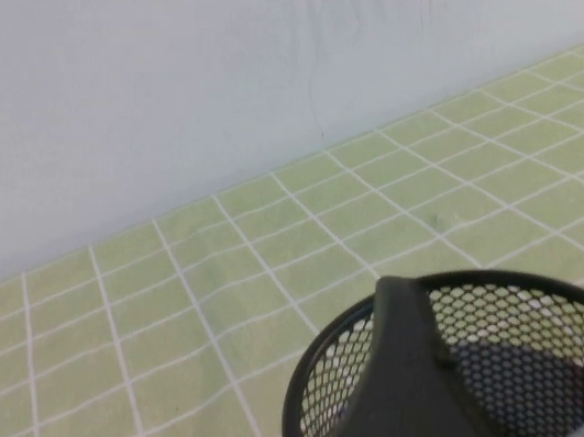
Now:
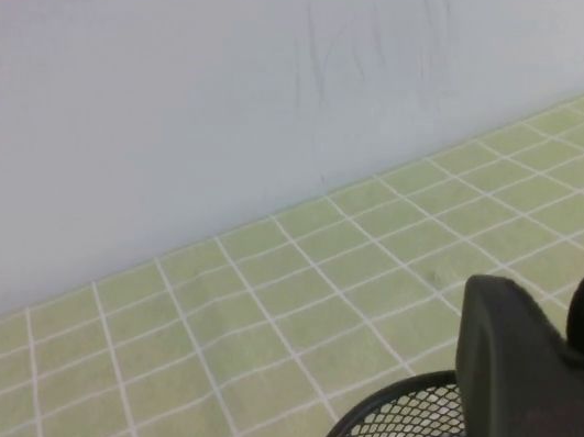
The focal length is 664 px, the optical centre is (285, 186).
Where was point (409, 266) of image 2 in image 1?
[411, 212]
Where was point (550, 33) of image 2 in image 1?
out of view
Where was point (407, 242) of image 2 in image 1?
[408, 190]
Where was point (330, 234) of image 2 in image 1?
[329, 187]
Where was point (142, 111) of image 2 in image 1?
[130, 66]
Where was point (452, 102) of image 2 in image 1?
[453, 51]
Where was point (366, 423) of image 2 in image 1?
[356, 336]
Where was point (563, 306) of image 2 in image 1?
[571, 242]
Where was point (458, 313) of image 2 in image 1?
[460, 253]
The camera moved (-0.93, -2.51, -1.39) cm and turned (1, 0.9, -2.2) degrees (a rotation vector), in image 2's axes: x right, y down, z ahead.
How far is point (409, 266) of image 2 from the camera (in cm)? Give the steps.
In image 1: (411, 212)
Lens distortion: small
With the camera's turn undone = (411, 212) rotated by (-1, -0.9, 2.2) degrees = (399, 228)
Parallax in y = 228 - 266 = -38 px
Pixels from centre = 228 - 186 = 42 px
Depth = (focal length * move down - pixels from centre * move ahead) / parallax = (664 * (-2.51) - 42 * (-1.39)) / (-38) = (-1666.64 - (-58.38)) / (-38) = -1608.26 / (-38) = 42.3 cm
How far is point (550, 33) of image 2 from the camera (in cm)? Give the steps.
In image 1: out of view, so can't triangulate
Depth ≈ 58.9 cm
